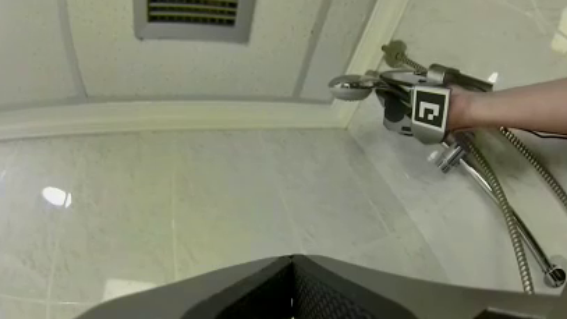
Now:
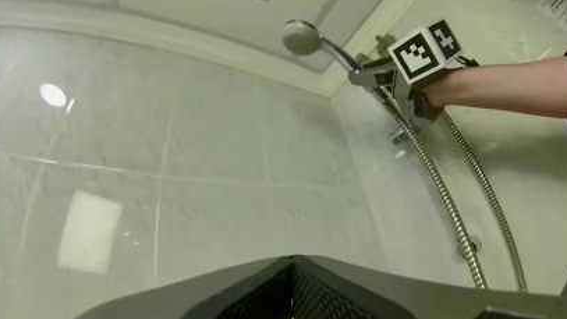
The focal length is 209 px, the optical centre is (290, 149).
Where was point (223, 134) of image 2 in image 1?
[239, 219]
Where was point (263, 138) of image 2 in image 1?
[288, 207]
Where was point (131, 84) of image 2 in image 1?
[120, 185]
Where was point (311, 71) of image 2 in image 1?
[318, 105]
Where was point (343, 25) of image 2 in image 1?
[339, 46]
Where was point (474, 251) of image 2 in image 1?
[563, 277]
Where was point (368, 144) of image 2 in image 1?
[407, 171]
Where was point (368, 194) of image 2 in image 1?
[422, 230]
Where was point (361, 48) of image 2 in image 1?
[367, 64]
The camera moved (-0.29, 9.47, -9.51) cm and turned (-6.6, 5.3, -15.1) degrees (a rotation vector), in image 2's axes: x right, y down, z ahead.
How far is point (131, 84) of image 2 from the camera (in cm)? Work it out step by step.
Same point in image 1: (120, 185)
Lens distortion: too large to triangulate
Depth by eye ≈ 43.0 cm
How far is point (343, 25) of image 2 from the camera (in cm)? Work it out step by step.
Same point in image 1: (339, 46)
Lens distortion: too large to triangulate
Depth by eye ≈ 64.7 cm
